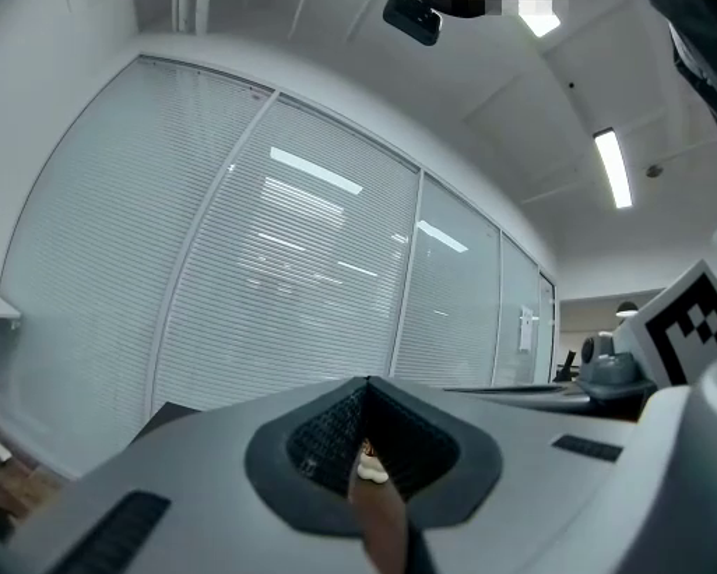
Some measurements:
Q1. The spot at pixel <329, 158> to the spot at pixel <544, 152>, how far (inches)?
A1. 104.1

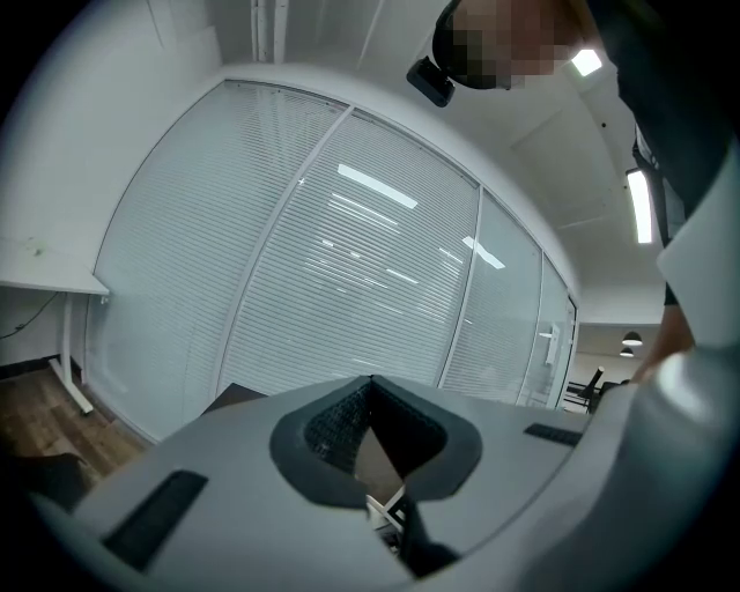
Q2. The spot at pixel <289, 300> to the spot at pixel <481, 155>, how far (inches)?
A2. 70.4

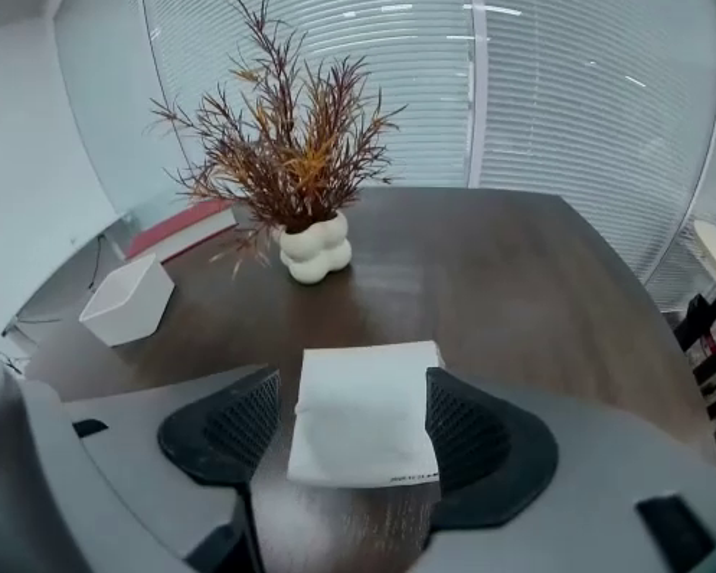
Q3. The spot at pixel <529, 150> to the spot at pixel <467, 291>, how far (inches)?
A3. 22.8

